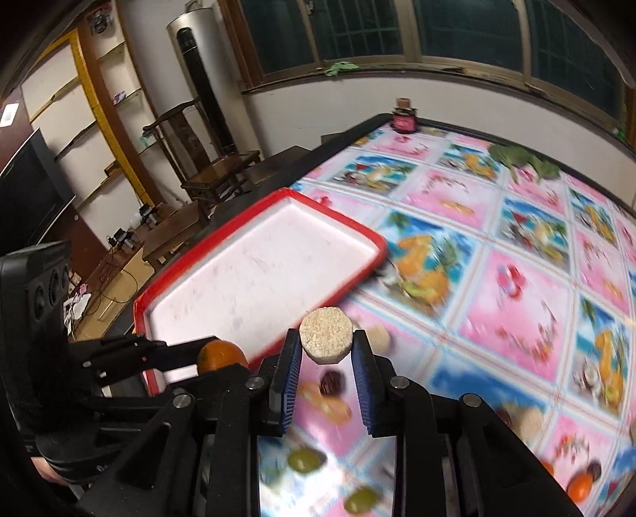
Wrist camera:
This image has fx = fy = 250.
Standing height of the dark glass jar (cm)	8.0
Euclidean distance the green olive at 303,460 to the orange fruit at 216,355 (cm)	10.3
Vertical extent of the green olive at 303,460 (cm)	1.9
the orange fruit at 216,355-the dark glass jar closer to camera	orange fruit
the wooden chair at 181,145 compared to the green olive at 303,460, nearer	green olive
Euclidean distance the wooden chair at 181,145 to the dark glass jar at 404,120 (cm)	148.9
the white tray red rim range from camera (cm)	30.3
